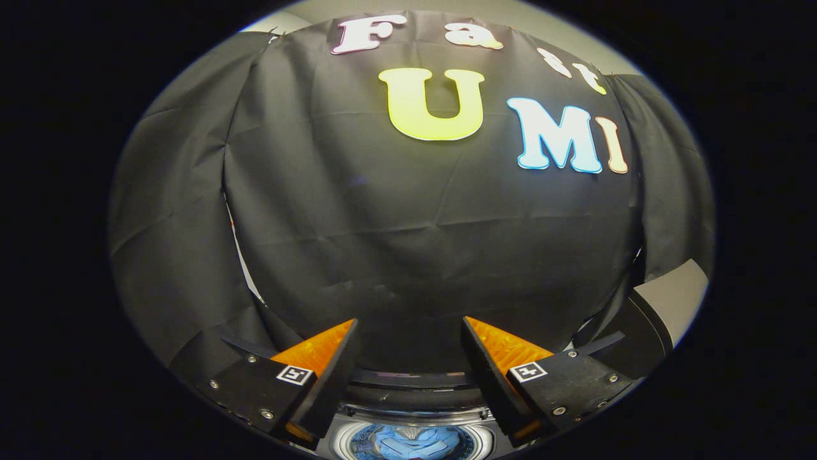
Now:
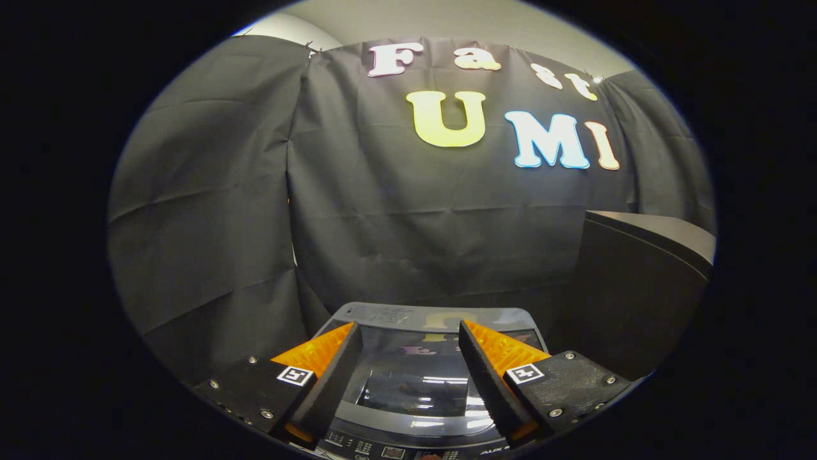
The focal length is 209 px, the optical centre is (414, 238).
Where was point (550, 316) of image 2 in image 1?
[542, 328]
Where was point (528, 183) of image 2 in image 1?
[531, 189]
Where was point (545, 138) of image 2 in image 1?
[555, 134]
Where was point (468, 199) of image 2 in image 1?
[458, 211]
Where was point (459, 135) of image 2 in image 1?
[448, 124]
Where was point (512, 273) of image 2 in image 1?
[505, 292]
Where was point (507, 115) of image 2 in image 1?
[510, 102]
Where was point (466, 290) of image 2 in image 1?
[453, 312]
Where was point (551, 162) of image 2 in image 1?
[561, 164]
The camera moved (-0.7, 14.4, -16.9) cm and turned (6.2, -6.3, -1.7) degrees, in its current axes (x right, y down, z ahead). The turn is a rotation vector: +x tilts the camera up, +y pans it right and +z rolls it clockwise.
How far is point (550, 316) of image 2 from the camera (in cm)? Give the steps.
Same point in image 1: (542, 328)
Lens distortion: too large to triangulate
Estimated depth ≈ 81.5 cm
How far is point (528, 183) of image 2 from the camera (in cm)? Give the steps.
Same point in image 1: (531, 189)
Lens distortion: too large to triangulate
Estimated depth ≈ 72.1 cm
